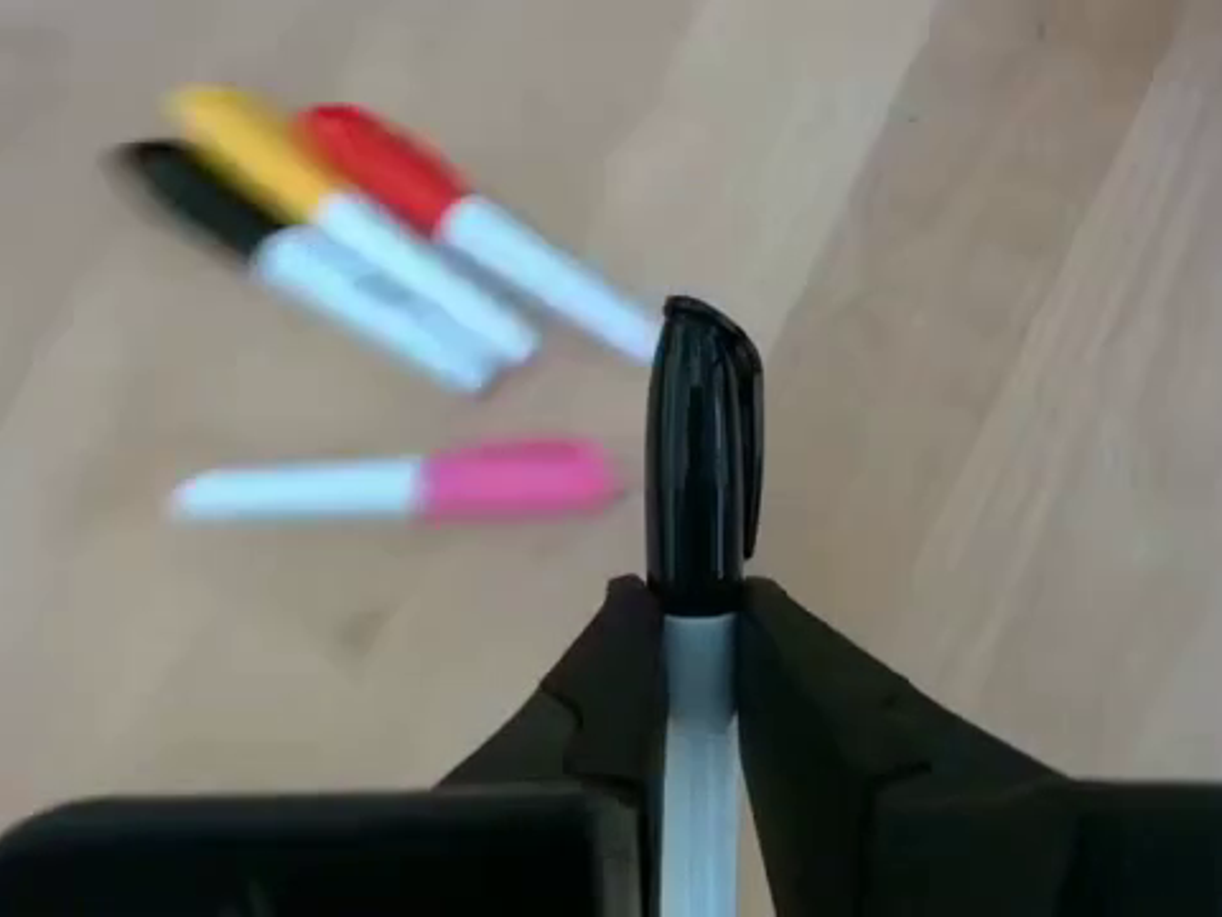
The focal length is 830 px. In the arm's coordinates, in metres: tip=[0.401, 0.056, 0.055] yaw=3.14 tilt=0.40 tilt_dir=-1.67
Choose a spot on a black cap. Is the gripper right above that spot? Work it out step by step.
Black cap: at (698, 419)
Where the gripper would land: (651, 577)
Offset right in the picture ≈ 0.000 m
Offset up in the picture ≈ 0.024 m
Picture right, in the arm's axes = (cos(yaw), sin(yaw)) = (cos(3.14), sin(3.14)) = (-1.000, 0.002)
Picture up, in the arm's axes = (-sin(yaw), cos(yaw)) = (-0.002, -1.000)
Move = offset right × picture right + offset up × picture up = 0.000 × (-1.000, 0.002) + 0.024 × (-0.002, -1.000) = (0.000, -0.024) m
New position = tip + move = (0.401, 0.056) + (0.000, -0.024) = (0.401, 0.032) m
Length of the move = √(0.000² + (-0.024)²) = 0.024 m
Lined up (within 0.02 m)? 0.024 ≥ 0.02, so no
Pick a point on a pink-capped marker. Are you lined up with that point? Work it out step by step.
Pink-capped marker: at (413, 480)
Where the gripper would land: (651, 577)
Offset right in the picture ≈ -0.048 m
Offset up in the picture ≈ 0.020 m
Picture right, in the arm's axes = (cos(yaw), sin(yaw)) = (cos(3.14), sin(3.14)) = (-1.000, 0.002)
Picture up, in the arm's axes = (-sin(yaw), cos(yaw)) = (-0.002, -1.000)
Move = offset right × picture right + offset up × picture up = -0.048 × (-1.000, 0.002) + 0.020 × (-0.002, -1.000) = (0.048, -0.020) m
New position = tip + move = (0.401, 0.056) + (0.048, -0.020) = (0.449, 0.036) m
Length of the move = √(0.048² + (-0.020)²) = 0.052 m
Lined up (within 0.02 m)? 0.052 ≥ 0.02, so no
